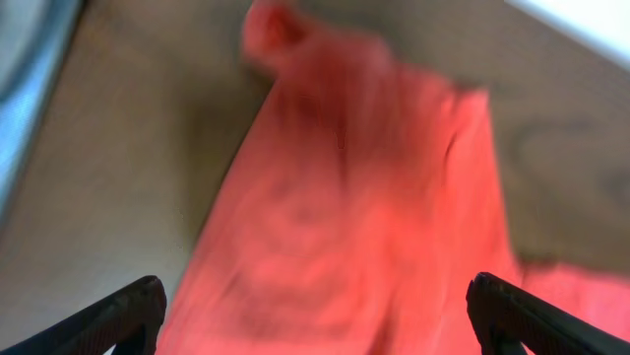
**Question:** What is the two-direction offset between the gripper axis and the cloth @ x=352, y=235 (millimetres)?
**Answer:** 22 mm to the right; 46 mm down

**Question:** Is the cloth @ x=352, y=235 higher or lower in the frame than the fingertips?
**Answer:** higher

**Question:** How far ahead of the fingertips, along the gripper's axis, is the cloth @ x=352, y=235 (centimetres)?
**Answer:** 9.0 cm

